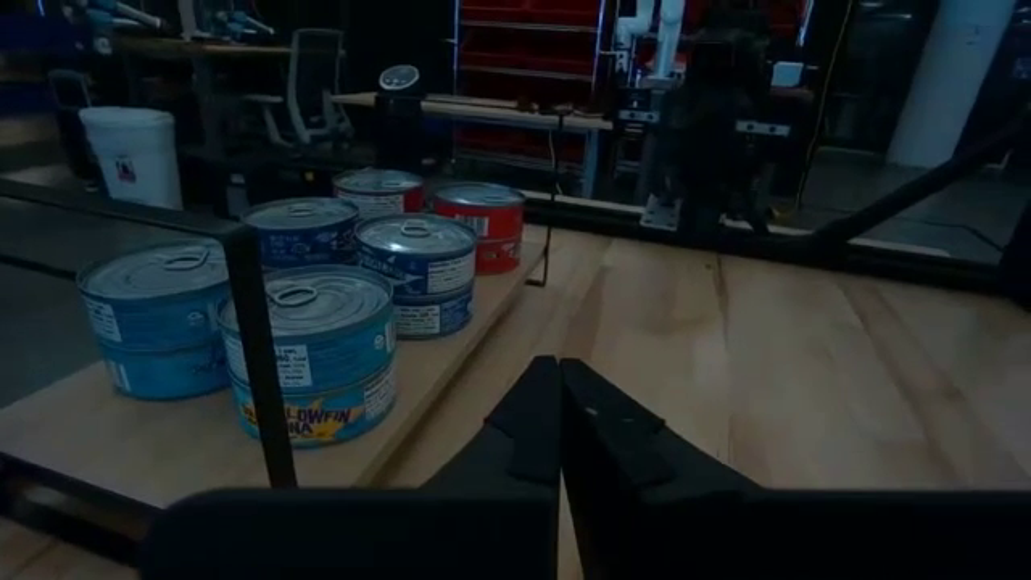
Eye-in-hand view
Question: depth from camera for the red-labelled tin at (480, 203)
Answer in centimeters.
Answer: Approximately 44.5 cm.

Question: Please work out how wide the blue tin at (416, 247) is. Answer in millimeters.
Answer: Approximately 75 mm.

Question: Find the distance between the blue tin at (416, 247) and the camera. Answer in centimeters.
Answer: Approximately 34.2 cm.

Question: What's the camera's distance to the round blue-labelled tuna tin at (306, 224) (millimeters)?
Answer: Approximately 368 mm.

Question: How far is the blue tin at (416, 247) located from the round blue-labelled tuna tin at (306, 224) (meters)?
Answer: Approximately 0.089 m.

